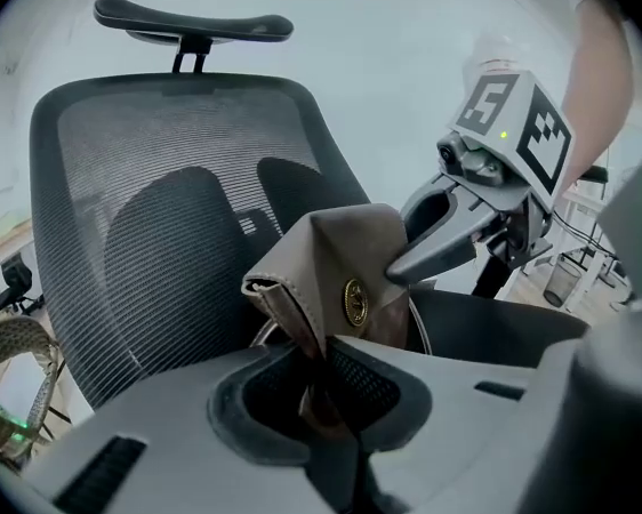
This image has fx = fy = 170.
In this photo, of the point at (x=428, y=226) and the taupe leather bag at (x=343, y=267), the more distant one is the point at (x=428, y=226).
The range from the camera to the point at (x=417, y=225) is 16.9 centimeters.
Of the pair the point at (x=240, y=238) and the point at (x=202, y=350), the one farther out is the point at (x=240, y=238).
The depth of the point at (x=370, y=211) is 14.4 centimeters.
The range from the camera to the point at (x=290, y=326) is 9.4 centimeters.
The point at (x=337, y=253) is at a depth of 13.4 centimeters.
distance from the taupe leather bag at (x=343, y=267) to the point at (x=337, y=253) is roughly 1.3 centimeters
